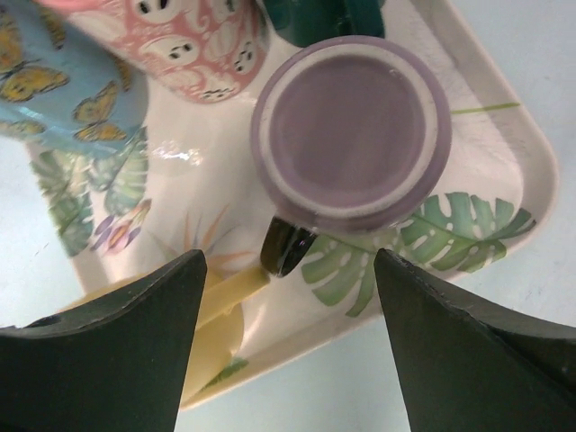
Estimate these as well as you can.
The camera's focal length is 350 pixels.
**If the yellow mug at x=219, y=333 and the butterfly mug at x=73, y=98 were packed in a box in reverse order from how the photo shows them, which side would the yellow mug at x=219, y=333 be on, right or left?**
left

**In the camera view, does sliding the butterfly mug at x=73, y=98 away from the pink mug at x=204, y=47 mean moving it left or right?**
left

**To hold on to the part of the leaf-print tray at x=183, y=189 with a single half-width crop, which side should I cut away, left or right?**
right

